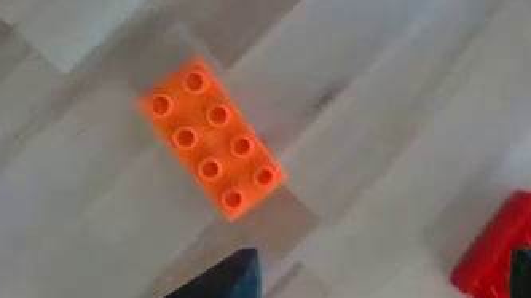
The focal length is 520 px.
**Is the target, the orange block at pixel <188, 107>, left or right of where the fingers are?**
Left

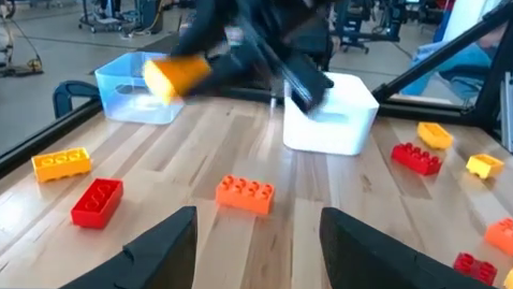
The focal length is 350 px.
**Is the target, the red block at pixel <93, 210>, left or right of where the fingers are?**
Left

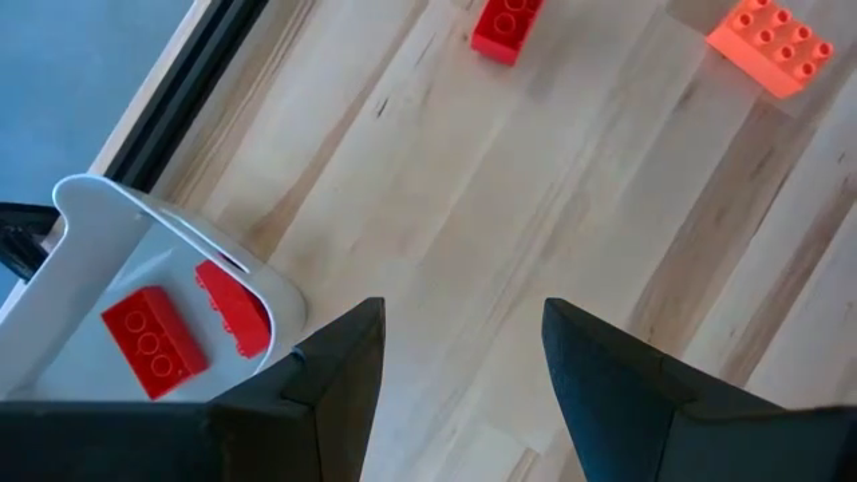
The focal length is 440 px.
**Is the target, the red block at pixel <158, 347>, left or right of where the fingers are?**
Left

